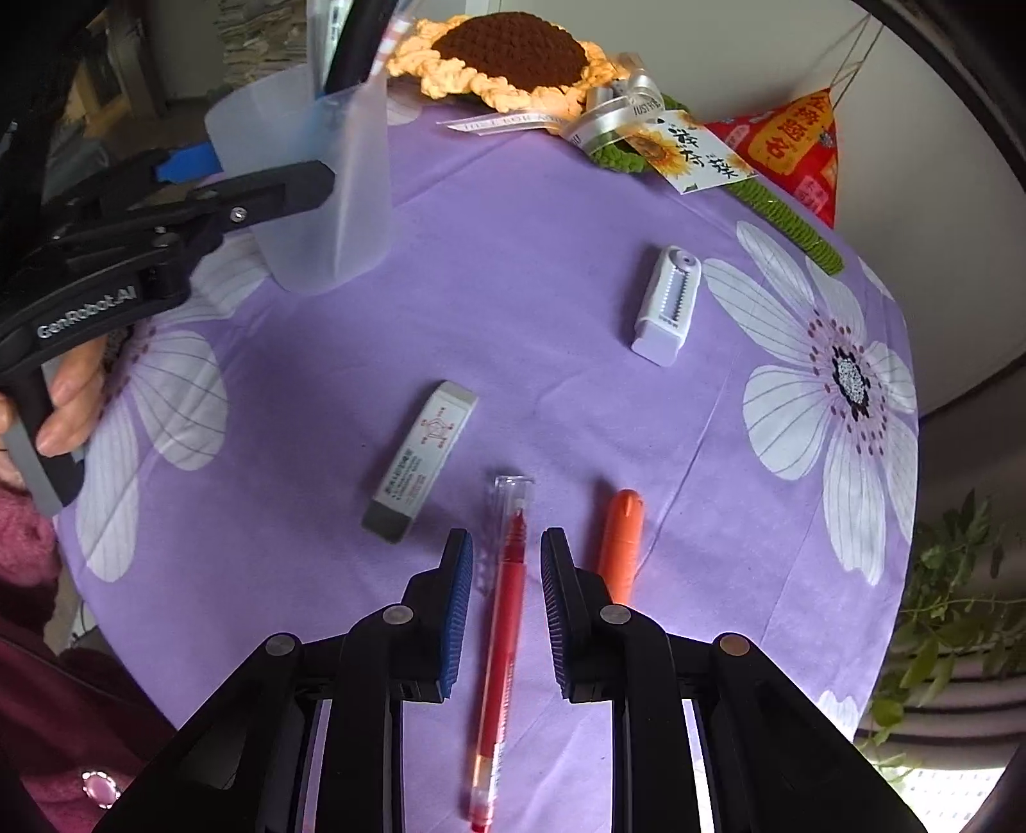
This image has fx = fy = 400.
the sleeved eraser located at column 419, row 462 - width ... 1.7 cm.
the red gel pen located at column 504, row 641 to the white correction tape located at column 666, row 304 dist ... 16.1 cm.
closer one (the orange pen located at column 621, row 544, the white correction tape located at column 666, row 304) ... The orange pen.
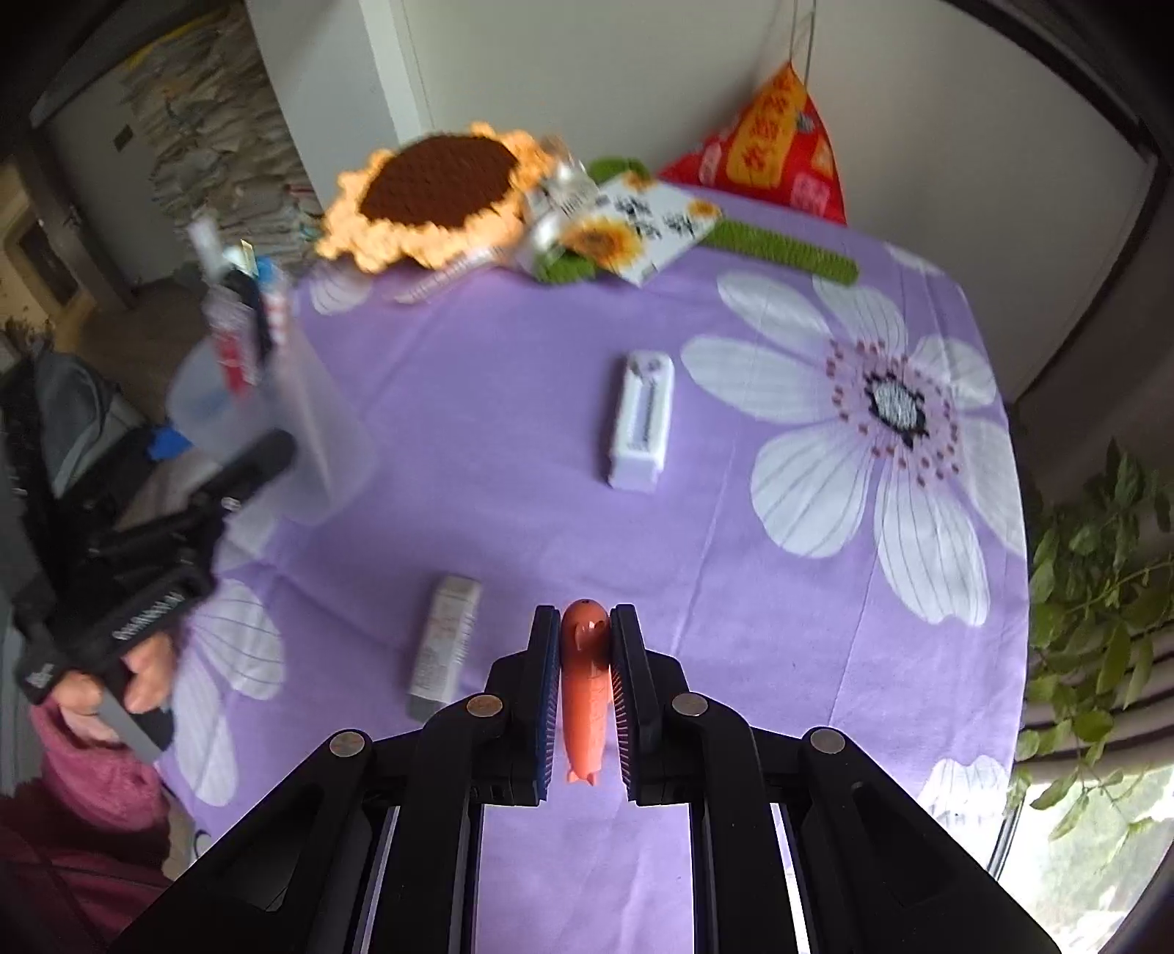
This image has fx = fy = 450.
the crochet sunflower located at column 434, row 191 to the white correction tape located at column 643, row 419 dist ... 23.0 cm.
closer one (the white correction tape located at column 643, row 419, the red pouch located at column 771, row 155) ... The white correction tape.
